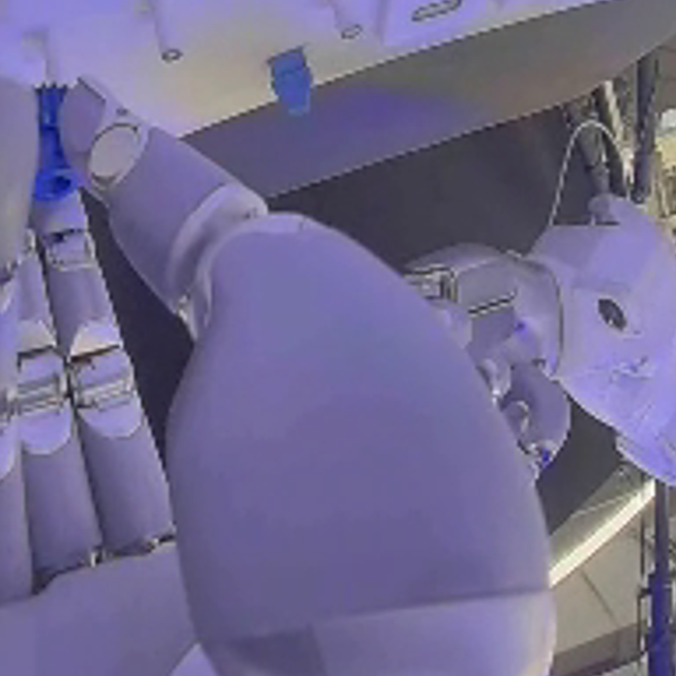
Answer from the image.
If you stretched a string from the spot at pixel (124, 58) straight to the spot at pixel (293, 33), how long would it be?
Answer: Roughly 8.0 centimetres.
Of the spot at pixel (434, 93) and the spot at pixel (589, 139), which lies nearer to the camera?
Answer: The spot at pixel (434, 93).
Tell me how far into the scene the spot at pixel (269, 128) sits, measured from the camera.
Answer: Roughly 34.2 centimetres.
Estimate how far from the lens the spot at pixel (124, 47) is.
Answer: Roughly 15.9 centimetres.
quick check: the spot at pixel (389, 29) or the spot at pixel (124, 58) closer to cam?
Answer: The spot at pixel (124, 58).
How far away from the viewer does the spot at pixel (293, 33) sit?
Answer: Roughly 20.4 centimetres.
How far is the spot at pixel (269, 128) from the spot at pixel (124, 47)?
Answer: Roughly 18.9 centimetres.
